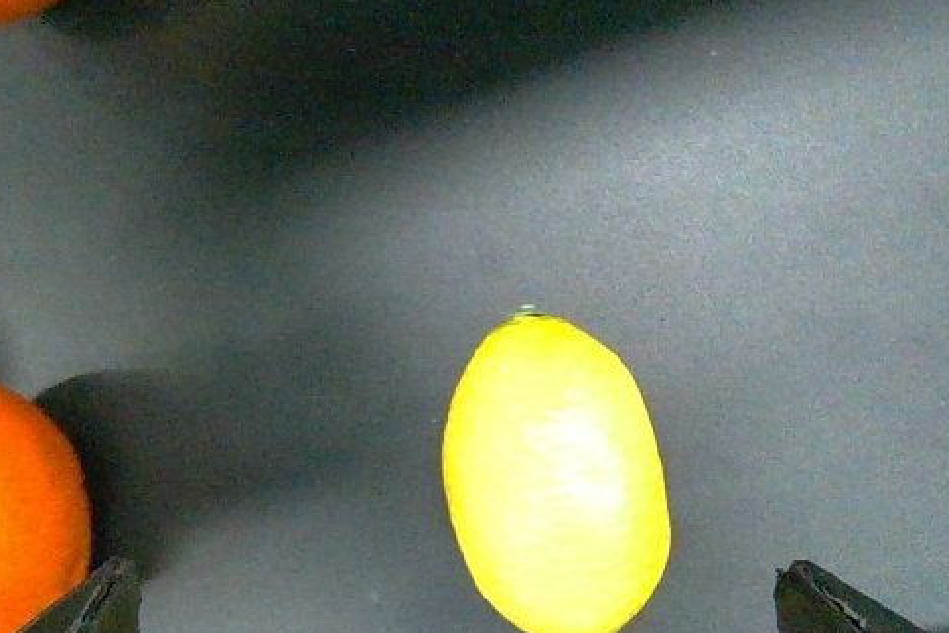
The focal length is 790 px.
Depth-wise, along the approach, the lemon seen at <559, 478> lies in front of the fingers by 0.071 metres.
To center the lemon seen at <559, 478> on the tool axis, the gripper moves 0.031 metres to the right and 0.031 metres down.
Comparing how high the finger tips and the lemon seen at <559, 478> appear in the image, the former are lower.
